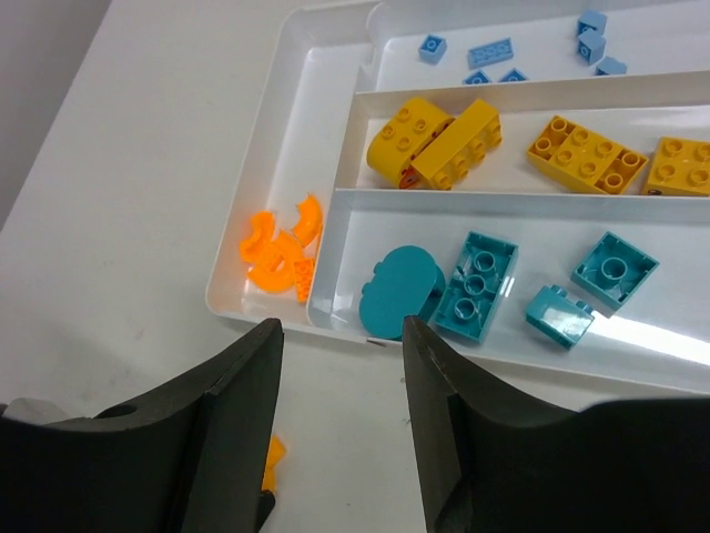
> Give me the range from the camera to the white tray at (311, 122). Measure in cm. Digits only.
38.4
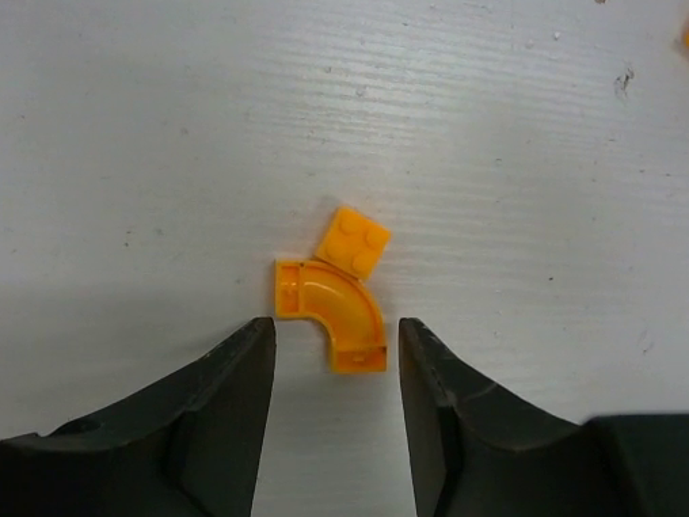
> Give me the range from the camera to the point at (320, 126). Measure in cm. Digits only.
15.2
